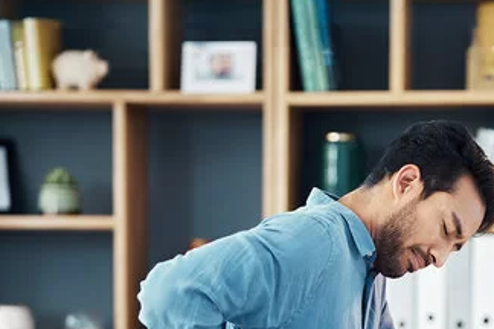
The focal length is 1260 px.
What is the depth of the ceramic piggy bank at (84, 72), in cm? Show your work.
Opposite edges: (51, 69), (109, 69)
Physical size: about 16.9 cm
Size in the image = 109 - 51 = 58 px
Distance = focal length * physical size / size in the image = 1260 * 16.9 / 58 = 367.1 cm
